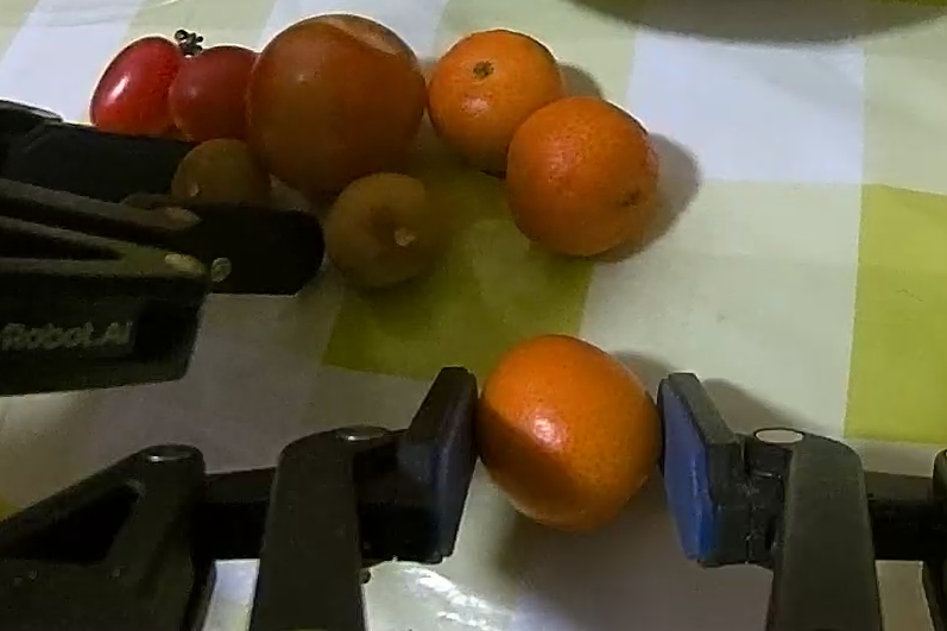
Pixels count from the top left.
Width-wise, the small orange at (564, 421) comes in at 29 millimeters.
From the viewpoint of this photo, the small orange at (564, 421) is 128 millimeters away.
